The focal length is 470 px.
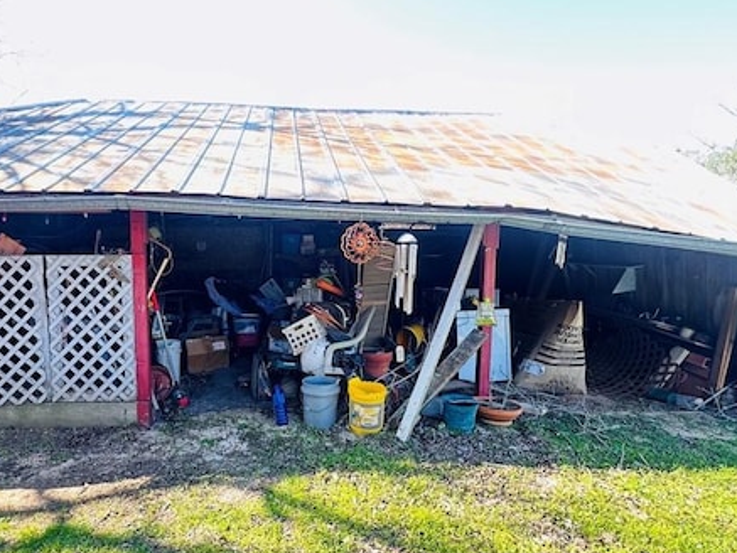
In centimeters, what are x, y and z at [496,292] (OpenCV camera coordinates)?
(143, 18, 573)

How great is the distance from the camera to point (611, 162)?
6.91 m

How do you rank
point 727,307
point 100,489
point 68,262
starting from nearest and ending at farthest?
point 100,489, point 68,262, point 727,307

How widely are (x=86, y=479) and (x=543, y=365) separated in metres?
4.90

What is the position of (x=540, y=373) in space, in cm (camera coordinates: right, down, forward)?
(194, 112, 580)

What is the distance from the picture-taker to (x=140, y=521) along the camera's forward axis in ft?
9.12

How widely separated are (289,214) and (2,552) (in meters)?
2.99

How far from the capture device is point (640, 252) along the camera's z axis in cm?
720

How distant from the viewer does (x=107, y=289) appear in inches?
157

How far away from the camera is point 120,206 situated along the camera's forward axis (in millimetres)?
3632

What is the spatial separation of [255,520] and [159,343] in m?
2.51

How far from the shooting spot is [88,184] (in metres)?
3.76

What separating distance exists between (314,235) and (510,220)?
3.61 m

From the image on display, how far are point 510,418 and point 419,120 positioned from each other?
5.26 metres

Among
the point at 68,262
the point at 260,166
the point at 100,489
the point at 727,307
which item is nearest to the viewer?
the point at 100,489

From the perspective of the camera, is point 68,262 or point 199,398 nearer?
point 68,262

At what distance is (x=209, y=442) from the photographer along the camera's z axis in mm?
3922

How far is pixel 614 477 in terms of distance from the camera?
12.9 feet

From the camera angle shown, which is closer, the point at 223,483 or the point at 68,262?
the point at 223,483

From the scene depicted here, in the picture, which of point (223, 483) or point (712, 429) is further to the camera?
point (712, 429)

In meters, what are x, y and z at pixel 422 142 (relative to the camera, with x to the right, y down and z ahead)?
(0.68, -1.84, 6.58)

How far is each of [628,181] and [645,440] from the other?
309cm

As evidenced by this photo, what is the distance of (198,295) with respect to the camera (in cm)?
678
